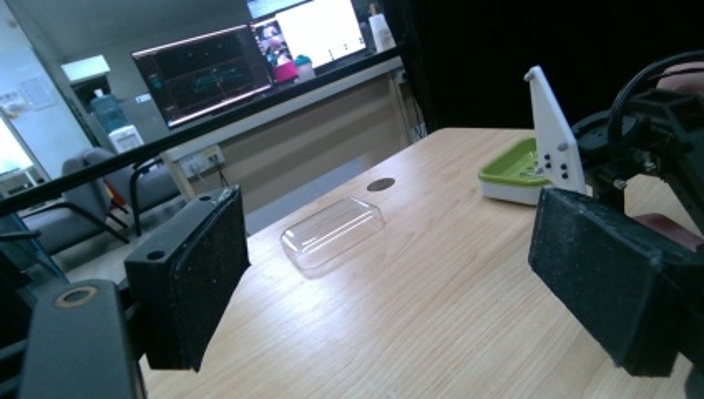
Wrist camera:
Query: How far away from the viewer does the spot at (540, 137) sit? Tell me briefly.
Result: The scene depth at the spot at (540, 137) is 0.247 m.
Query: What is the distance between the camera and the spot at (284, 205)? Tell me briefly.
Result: The scene depth at the spot at (284, 205) is 1.477 m.
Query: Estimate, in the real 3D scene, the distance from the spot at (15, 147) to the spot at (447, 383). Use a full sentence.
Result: The spot at (15, 147) and the spot at (447, 383) sit about 4.049 m from each other.
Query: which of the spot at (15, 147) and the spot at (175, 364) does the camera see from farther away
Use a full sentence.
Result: When the spot at (15, 147) and the spot at (175, 364) are compared by camera distance, the farther is the spot at (15, 147).
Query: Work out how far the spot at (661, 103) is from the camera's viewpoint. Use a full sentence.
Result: The spot at (661, 103) lies at roughly 0.212 m from the camera.
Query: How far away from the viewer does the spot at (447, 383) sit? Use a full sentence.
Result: The spot at (447, 383) appears at a camera distance of 0.261 m.
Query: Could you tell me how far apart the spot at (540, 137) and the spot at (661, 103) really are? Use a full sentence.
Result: The straight-line distance between the spot at (540, 137) and the spot at (661, 103) is 0.066 m.
